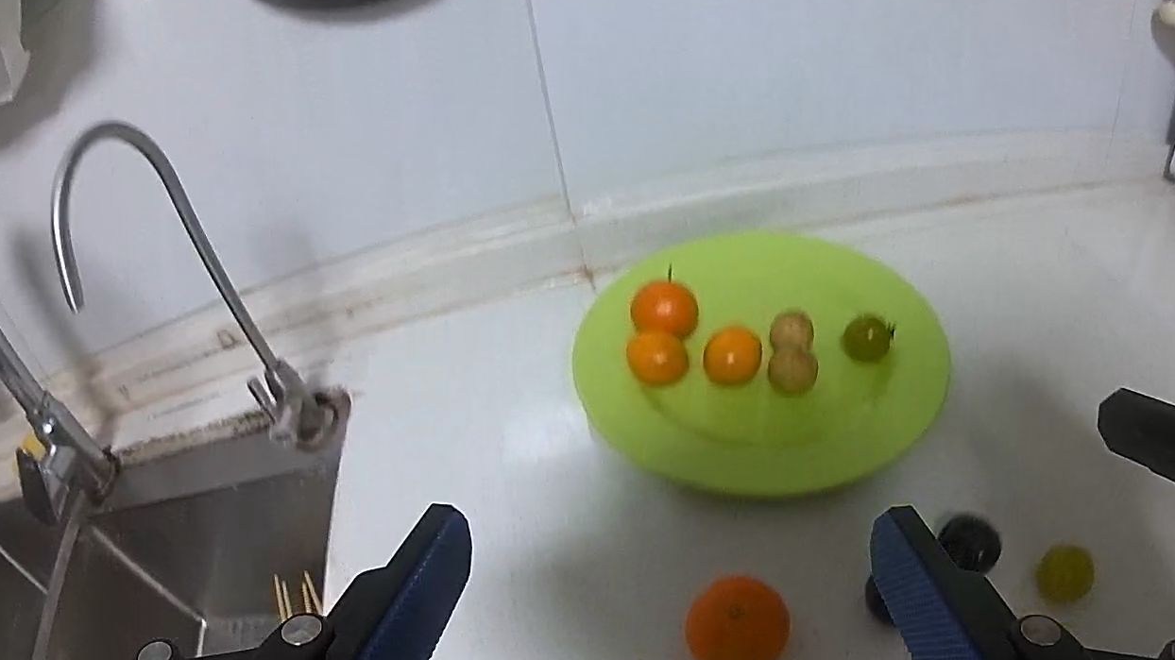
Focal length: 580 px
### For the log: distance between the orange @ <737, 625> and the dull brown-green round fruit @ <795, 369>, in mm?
About 144 millimeters apart.

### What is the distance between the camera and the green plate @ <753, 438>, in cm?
Close to 29 centimeters.

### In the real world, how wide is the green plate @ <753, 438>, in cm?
21 centimeters wide.

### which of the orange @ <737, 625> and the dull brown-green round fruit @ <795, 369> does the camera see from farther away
The more distant is the dull brown-green round fruit.

